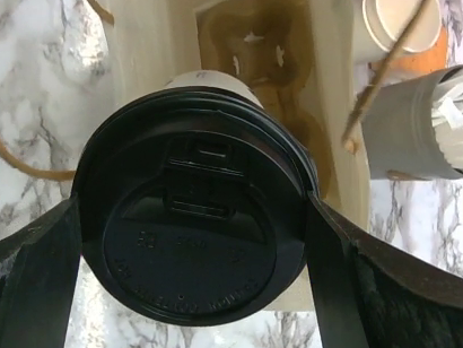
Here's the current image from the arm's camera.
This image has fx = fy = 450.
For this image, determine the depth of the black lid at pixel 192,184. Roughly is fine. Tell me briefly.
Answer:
The depth of the black lid at pixel 192,184 is 14 centimetres.
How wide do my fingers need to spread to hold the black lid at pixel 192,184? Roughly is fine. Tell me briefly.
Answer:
The real width of the black lid at pixel 192,184 is roughly 8 centimetres.
